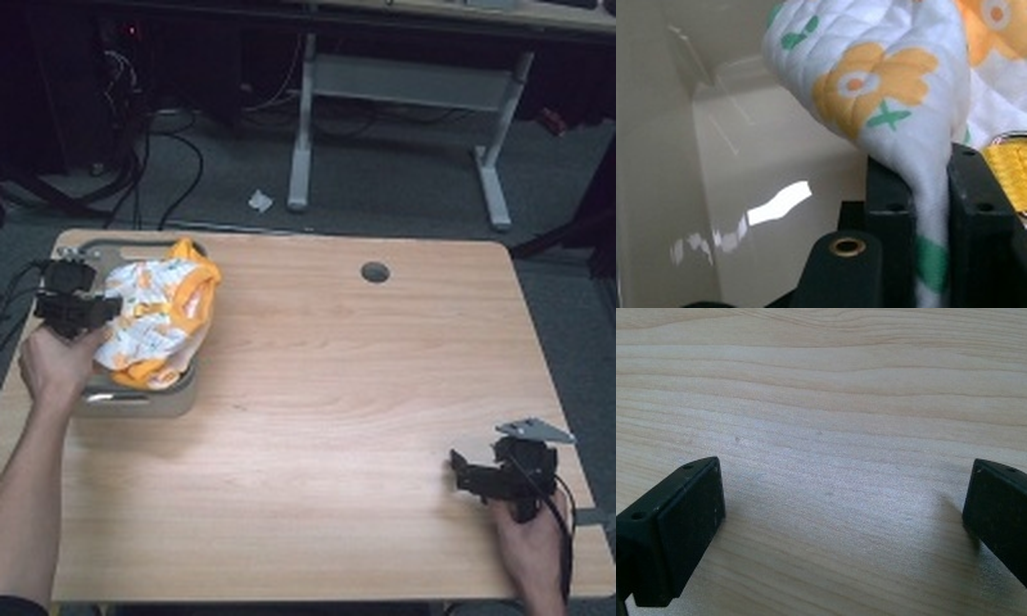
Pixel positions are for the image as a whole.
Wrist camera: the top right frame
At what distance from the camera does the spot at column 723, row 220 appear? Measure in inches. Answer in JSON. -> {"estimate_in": 8.0}
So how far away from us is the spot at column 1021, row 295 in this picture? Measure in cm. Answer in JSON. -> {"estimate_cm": 6.1}
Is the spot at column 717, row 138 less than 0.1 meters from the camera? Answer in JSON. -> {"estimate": false}
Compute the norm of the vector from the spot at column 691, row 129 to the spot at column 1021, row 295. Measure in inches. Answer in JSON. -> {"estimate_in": 7.1}
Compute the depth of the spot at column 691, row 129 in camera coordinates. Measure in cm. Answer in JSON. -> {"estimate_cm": 21.4}
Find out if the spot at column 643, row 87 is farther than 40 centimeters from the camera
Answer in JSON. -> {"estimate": false}
